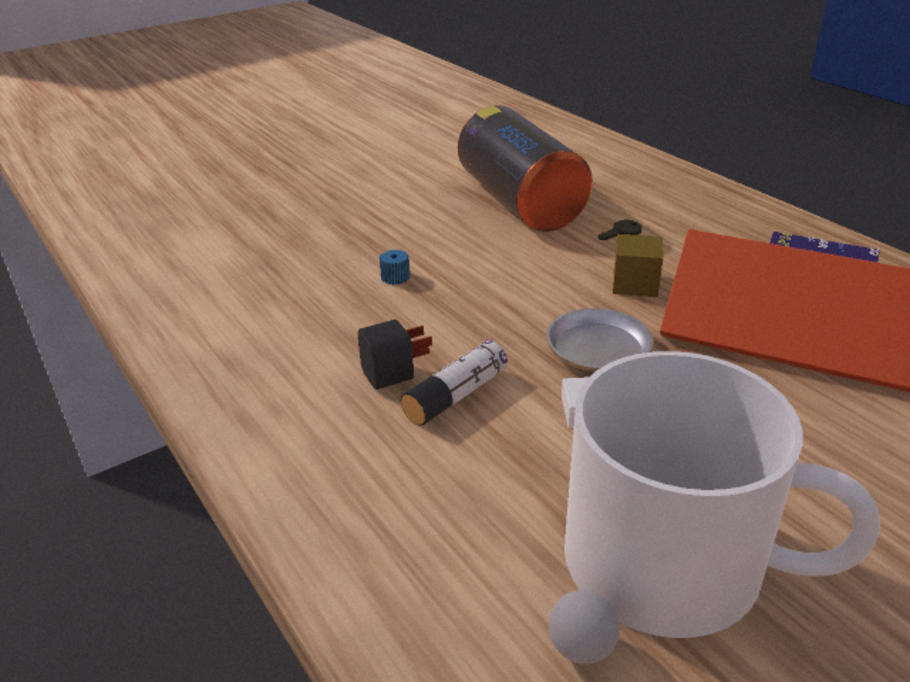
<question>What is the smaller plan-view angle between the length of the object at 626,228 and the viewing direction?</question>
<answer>59 deg</answer>
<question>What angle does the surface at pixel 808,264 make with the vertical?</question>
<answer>47 deg</answer>
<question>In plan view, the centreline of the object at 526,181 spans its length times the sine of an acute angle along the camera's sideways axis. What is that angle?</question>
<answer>23 deg</answer>
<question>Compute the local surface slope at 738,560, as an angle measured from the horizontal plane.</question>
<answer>90 deg</answer>
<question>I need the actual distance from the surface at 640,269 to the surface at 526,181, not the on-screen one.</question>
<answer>12 centimeters</answer>
